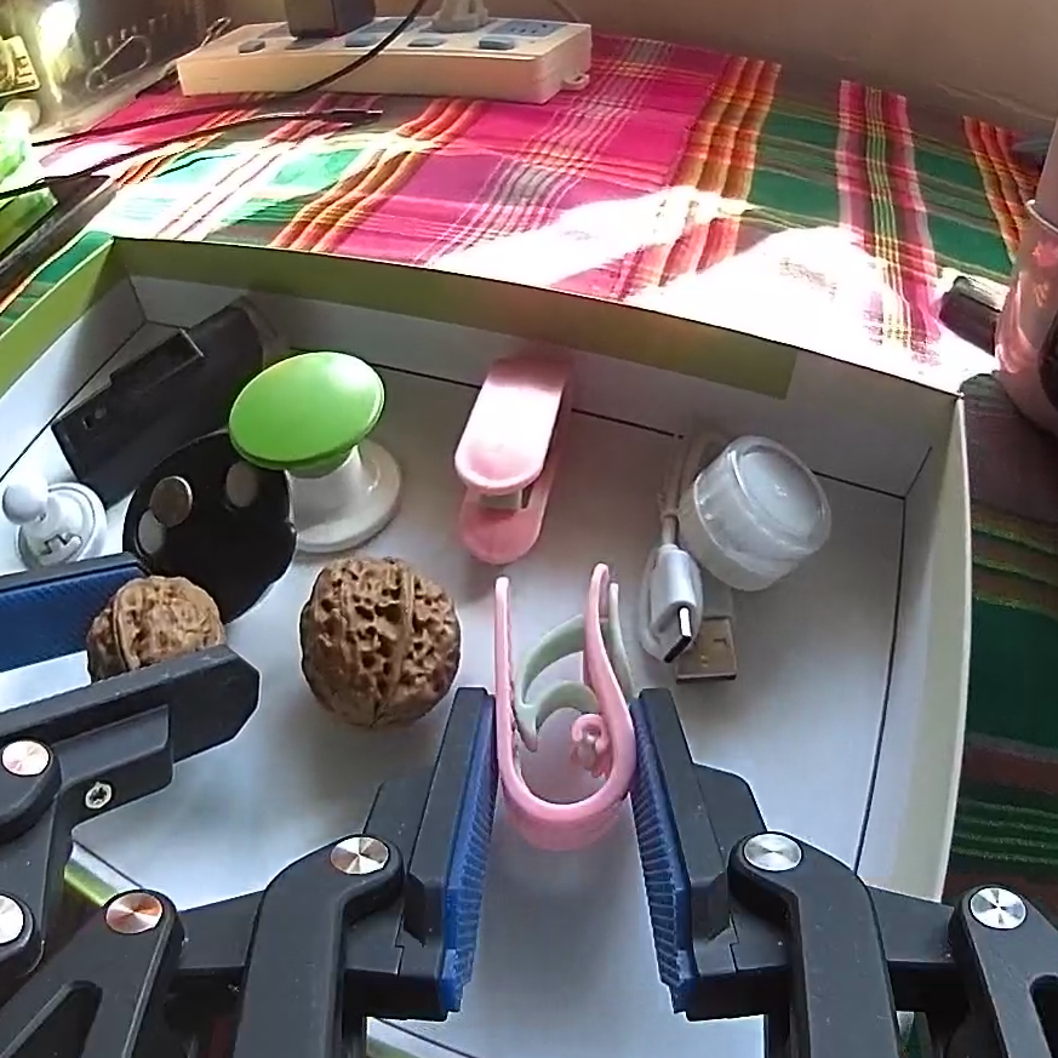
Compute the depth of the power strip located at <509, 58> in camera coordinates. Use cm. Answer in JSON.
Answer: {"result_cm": 30.4}
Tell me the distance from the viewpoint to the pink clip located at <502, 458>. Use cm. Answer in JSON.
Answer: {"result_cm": 14.3}
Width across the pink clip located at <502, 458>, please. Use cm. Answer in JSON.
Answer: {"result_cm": 1.9}
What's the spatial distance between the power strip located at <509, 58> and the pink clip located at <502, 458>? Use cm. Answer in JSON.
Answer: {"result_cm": 26.4}
